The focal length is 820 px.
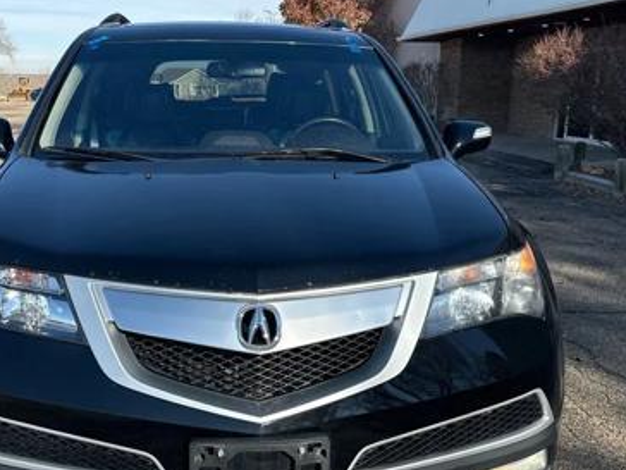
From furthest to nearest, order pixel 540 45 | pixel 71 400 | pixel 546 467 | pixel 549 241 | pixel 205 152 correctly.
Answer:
pixel 540 45 > pixel 549 241 > pixel 205 152 > pixel 546 467 > pixel 71 400

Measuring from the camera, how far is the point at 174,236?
2.28m

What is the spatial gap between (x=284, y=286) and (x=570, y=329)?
3473mm

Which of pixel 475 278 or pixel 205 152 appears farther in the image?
pixel 205 152

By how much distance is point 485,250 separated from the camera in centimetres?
243

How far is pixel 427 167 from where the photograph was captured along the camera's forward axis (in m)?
3.12

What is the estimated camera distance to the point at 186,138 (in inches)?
133

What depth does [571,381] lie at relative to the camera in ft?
14.0

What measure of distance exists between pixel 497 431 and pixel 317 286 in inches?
26.5

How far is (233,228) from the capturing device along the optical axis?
7.72 feet

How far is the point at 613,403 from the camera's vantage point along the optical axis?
401 centimetres

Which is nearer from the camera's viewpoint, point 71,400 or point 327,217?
point 71,400

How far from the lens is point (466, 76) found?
23.1m

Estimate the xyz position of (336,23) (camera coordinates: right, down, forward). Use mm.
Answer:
(130, -1207, 4713)

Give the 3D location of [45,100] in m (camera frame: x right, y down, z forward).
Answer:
(-1.16, -0.58, 3.51)

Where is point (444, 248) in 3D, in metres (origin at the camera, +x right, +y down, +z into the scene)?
(0.38, 0.04, 2.36)

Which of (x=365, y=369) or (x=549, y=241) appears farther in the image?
(x=549, y=241)

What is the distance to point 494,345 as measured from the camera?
2.30 metres

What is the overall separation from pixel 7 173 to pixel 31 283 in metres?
0.89

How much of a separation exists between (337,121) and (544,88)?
50.9 ft

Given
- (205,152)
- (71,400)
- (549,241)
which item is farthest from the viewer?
(549,241)

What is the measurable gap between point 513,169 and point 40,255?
13086mm

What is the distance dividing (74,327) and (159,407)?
316 mm
